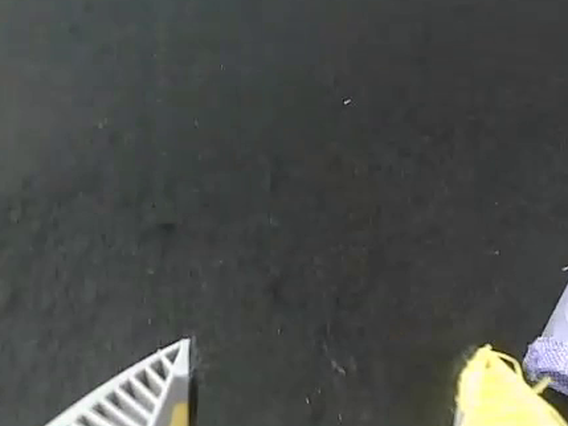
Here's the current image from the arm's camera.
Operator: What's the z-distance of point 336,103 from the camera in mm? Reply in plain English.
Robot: Approximately 307 millimetres.
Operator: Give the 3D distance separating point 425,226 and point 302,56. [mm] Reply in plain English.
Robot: 120 millimetres or so.
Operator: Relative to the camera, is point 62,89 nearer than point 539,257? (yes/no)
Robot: no
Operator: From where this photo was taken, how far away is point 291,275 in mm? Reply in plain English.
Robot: 264 millimetres, roughly.
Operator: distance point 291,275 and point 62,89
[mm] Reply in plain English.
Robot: They're about 186 millimetres apart.
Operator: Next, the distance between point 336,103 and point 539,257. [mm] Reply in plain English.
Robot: Best guess: 118 millimetres.
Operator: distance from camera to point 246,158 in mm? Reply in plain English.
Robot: I'd estimate 299 millimetres.
